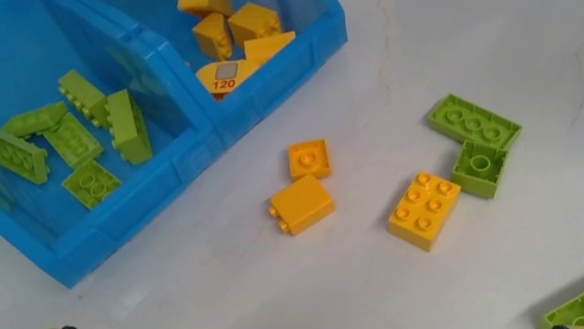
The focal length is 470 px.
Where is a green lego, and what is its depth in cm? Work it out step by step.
Location: (459, 118)
Opposite edges: (435, 108), (512, 143)
Span in the image = sqrt((512 - 435)**2 + (143 - 108)**2) = 85 px
Physical span ~ 6.6 cm
Distance = focal length * physical span / span in the image = 470 * 6.6 / 85 = 36.5 cm
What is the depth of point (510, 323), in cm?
28.7
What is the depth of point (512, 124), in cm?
35.5
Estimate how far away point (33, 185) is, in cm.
42.0
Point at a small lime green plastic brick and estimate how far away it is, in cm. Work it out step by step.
Location: (88, 182)
Opposite edges: (77, 198), (105, 169)
Span in the image = sqrt((105 - 77)**2 + (198 - 169)**2) = 40 px
Physical span ~ 3.2 cm
Distance = focal length * physical span / span in the image = 470 * 3.2 / 40 = 37.6 cm
